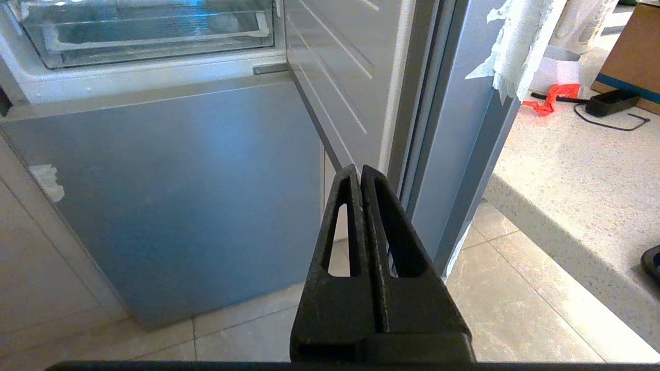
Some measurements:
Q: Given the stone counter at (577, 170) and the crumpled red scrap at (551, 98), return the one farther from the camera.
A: crumpled red scrap
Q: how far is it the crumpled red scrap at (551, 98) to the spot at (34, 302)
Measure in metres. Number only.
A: 1.289
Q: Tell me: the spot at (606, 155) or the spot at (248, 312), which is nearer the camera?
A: spot at (606, 155)
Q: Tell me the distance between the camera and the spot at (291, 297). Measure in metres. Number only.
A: 1.144
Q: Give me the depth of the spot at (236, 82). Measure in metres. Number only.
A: 0.691
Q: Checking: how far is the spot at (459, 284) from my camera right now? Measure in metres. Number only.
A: 1.217
